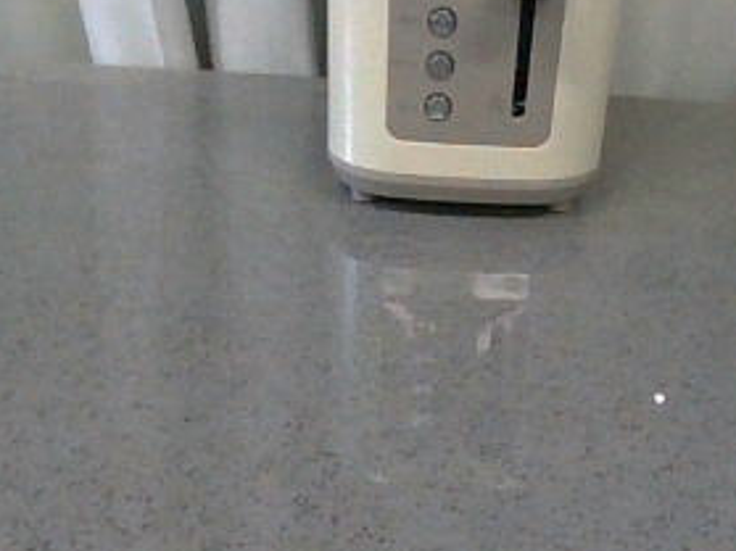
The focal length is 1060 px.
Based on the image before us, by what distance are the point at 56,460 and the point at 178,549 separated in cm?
7.1

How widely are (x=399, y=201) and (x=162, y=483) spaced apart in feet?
0.953

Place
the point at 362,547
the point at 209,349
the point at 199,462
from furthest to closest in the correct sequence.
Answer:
the point at 209,349
the point at 199,462
the point at 362,547

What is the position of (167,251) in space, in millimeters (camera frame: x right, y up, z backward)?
(-102, 11, -547)

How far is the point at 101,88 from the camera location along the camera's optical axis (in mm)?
827

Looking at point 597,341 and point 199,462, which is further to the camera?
point 597,341

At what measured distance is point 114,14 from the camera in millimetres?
845

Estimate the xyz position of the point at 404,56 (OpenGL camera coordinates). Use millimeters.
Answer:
(19, 106, -538)

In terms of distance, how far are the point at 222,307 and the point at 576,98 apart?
0.208 metres

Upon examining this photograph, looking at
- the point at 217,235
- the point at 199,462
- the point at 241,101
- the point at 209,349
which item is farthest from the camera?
the point at 241,101

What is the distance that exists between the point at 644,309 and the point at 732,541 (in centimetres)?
17.5

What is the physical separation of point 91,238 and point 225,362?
0.515ft

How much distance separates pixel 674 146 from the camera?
72.0 centimetres

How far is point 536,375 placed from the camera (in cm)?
43.3

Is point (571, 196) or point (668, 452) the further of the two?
point (571, 196)

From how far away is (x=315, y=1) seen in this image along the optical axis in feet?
2.726

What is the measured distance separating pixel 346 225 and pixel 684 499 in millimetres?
277

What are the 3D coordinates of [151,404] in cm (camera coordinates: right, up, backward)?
(-8.4, -5.1, -40.9)

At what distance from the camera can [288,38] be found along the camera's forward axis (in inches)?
32.87

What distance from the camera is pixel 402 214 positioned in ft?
1.960

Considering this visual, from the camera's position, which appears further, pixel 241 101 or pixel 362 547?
pixel 241 101

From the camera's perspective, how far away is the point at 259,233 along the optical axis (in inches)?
22.49

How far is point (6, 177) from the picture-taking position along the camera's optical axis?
64.3 centimetres
